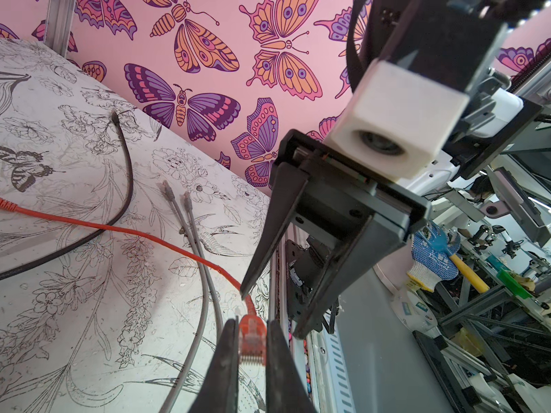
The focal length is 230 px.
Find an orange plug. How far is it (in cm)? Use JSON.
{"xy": [251, 324], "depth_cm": 10.6}
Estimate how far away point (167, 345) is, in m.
0.26
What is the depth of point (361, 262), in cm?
13.3
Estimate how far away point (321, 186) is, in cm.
14.7
